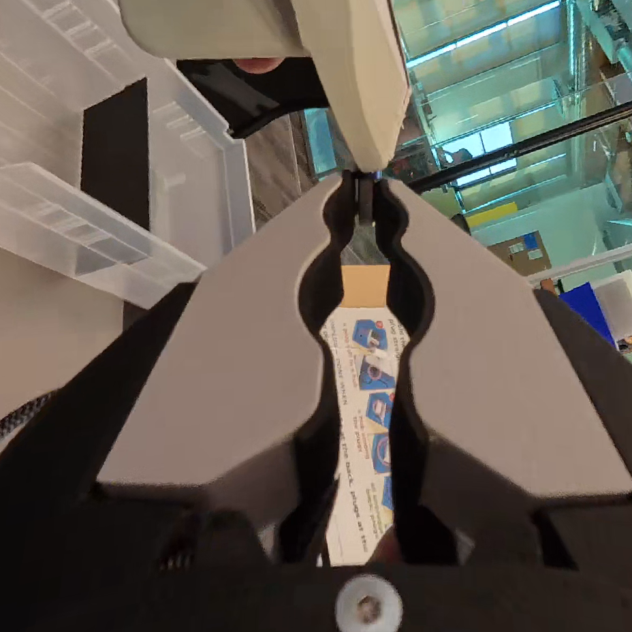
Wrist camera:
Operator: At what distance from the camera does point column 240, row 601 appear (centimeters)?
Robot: Estimated at 5.6 centimeters.
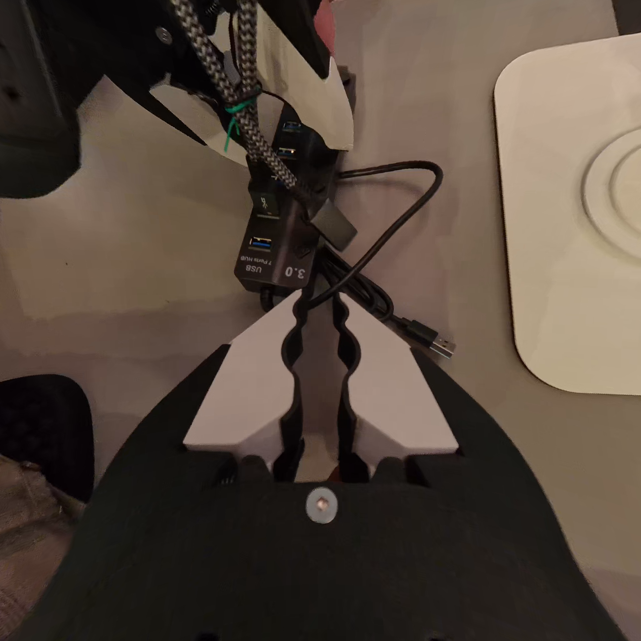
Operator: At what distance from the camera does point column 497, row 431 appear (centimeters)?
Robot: Estimated at 6.7 centimeters.
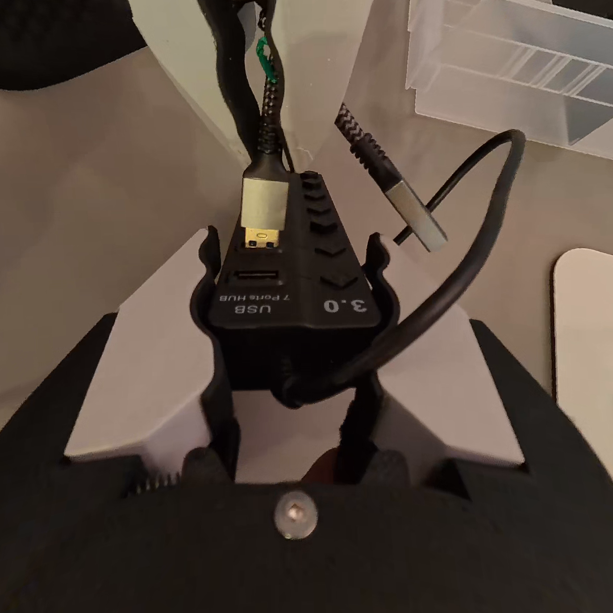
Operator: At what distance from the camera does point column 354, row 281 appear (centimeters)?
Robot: Estimated at 10.6 centimeters.
